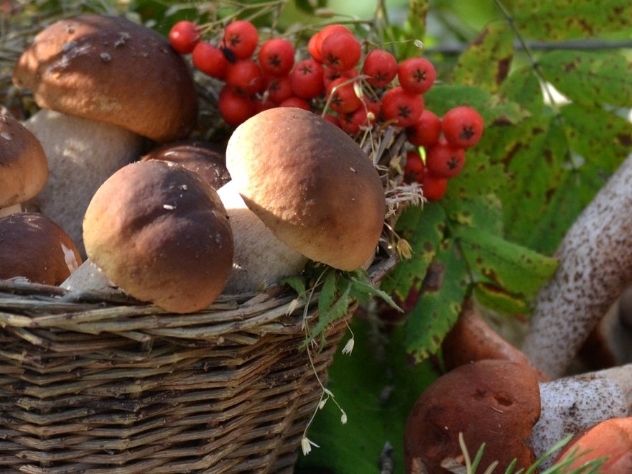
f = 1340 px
Lengthwise, the cluster of red rowan berries comes in at around 7.9 centimetres.
The width of the large boletus mushroom at (100,103) is 4.4 centimetres.
The large boletus mushroom at (100,103) has a depth from the camera of 31.7 centimetres.
